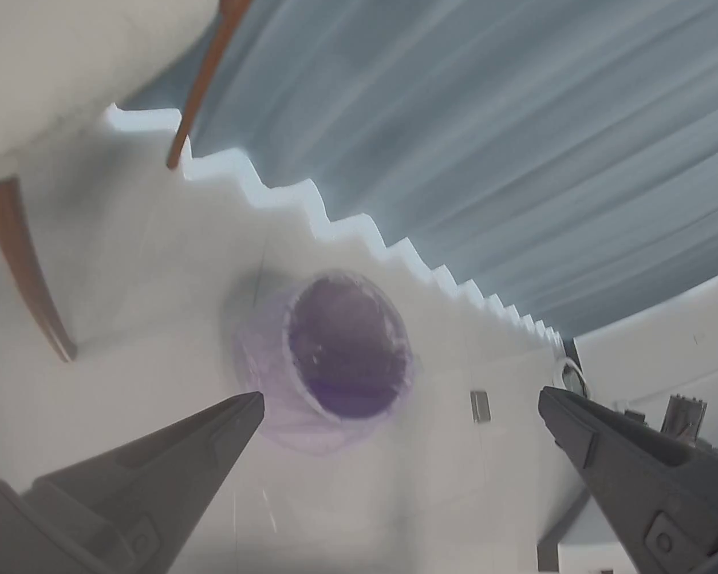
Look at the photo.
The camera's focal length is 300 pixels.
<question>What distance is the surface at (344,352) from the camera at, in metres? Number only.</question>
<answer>0.520</answer>
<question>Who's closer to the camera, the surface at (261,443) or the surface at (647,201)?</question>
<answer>surface at (261,443)</answer>
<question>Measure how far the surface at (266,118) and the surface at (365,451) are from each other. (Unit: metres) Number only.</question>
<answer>0.794</answer>
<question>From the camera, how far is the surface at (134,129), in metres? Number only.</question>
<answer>0.558</answer>
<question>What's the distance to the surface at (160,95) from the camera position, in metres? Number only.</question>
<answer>0.507</answer>
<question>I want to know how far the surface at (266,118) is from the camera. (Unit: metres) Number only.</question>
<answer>0.607</answer>
